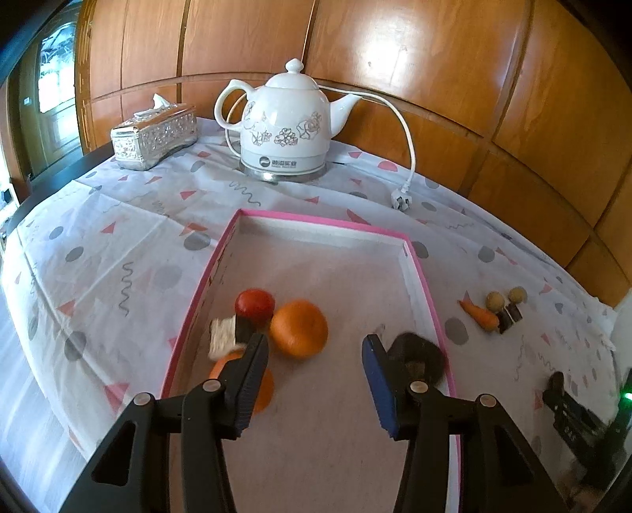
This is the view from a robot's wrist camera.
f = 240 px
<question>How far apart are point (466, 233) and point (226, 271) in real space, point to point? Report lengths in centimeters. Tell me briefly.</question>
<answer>Estimated: 37.5 centimetres.</answer>
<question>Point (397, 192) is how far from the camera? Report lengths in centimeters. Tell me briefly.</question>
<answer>34.0 centimetres from the camera.</answer>
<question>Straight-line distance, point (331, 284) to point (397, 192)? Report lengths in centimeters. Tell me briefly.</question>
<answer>Just about 21.1 centimetres.</answer>
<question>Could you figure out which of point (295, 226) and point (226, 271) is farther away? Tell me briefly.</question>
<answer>It would be point (295, 226).</answer>
